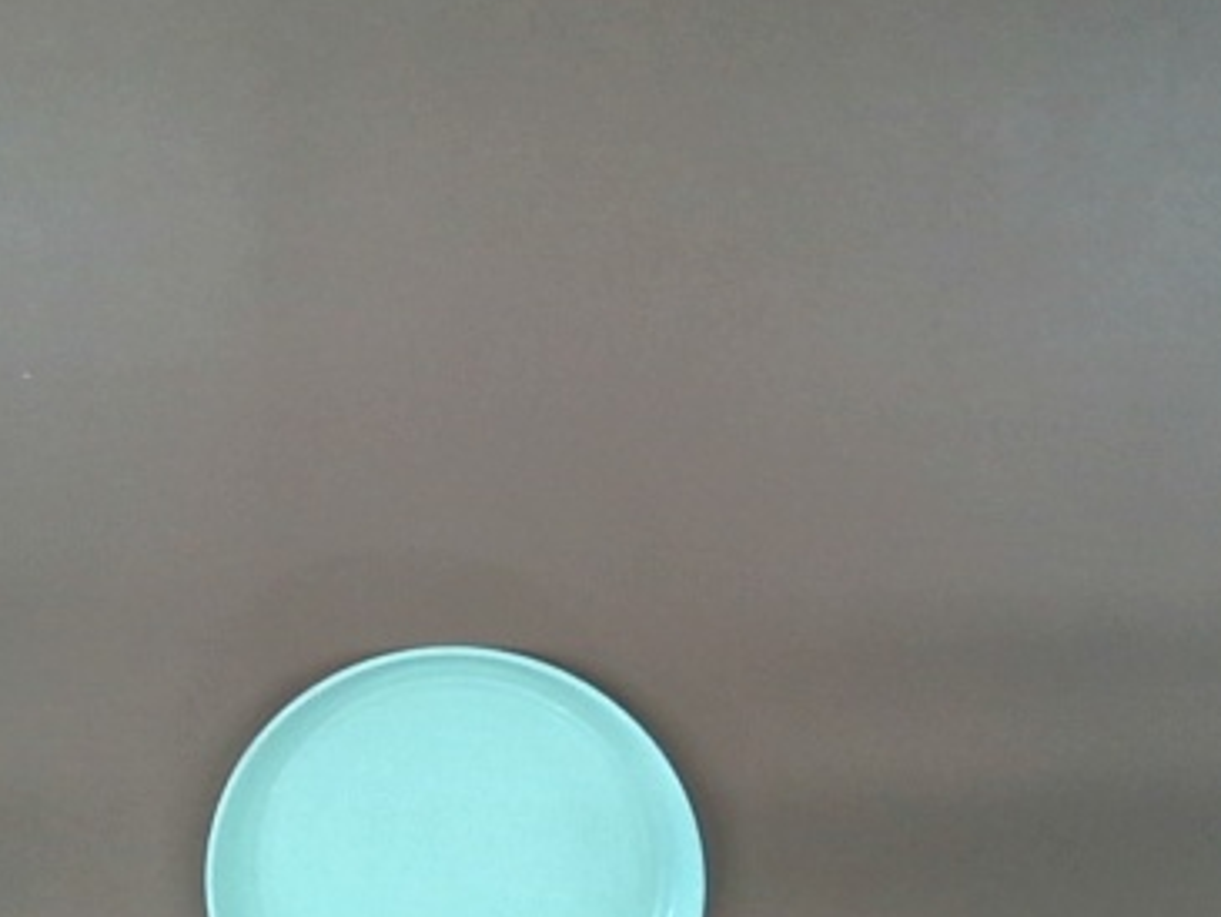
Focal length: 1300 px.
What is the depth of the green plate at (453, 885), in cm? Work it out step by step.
Real size: about 20.0 cm
Edges: (205, 883), (707, 883)
Size in pixels = 707 - 205 = 502 px
Depth = focal length * real size / size in pixels = 1300 * 20.0 / 502 = 51.8 cm
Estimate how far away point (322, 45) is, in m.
0.48
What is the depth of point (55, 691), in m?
0.53
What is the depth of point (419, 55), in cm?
48.4
